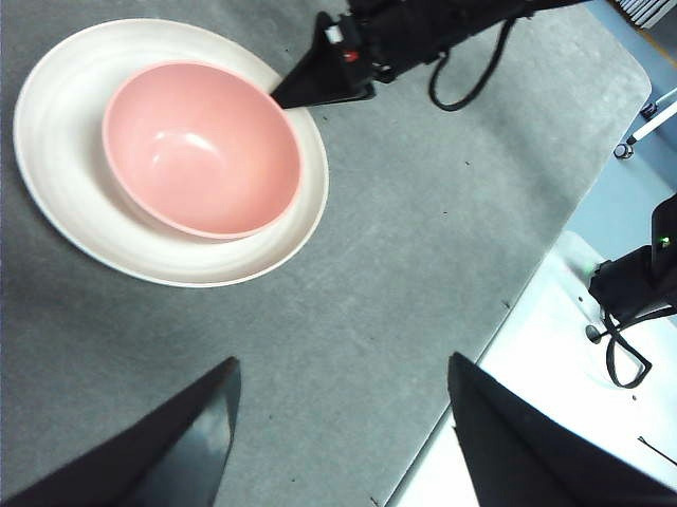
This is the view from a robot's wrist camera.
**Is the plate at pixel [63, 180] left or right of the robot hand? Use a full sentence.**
To grasp the plate at pixel [63, 180], the jaws have to slide left.

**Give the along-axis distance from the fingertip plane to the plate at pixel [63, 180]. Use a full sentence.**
Only counting the approach direction, the plate at pixel [63, 180] is forward of the fingertip plane by 21.1 centimeters.

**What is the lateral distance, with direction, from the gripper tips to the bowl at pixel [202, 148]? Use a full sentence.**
The lateral shift required before the jaws line up with the bowl at pixel [202, 148] is 11.4 centimeters left.

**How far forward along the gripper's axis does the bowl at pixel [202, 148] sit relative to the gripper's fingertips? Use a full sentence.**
Measured along the approach axis, the fingertips are short of the bowl at pixel [202, 148] by 27.7 centimeters.

